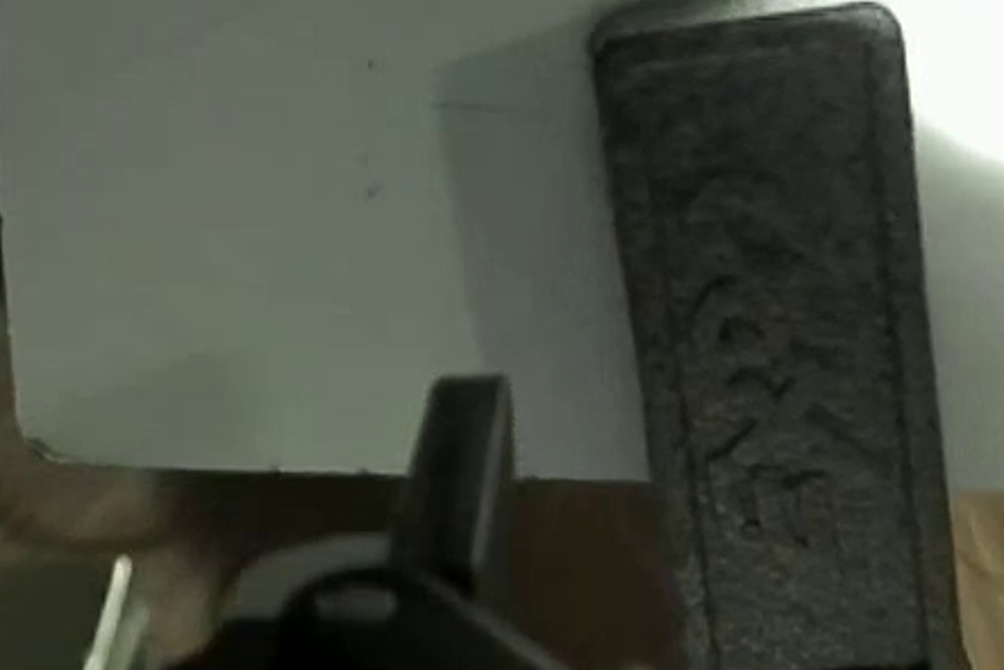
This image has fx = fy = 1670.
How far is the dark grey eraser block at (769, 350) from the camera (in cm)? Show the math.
True size ≈ 4.8 cm
Endpoints: (640, 367), (928, 331)
Size in the image = √((928 - 640)² + (367 - 331)²) = 290 px
Depth = focal length · true size / size in the image = 1670 · 4.8 / 290 = 27.6 cm
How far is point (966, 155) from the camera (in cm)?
29.4
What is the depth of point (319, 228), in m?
0.303
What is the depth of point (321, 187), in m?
0.301
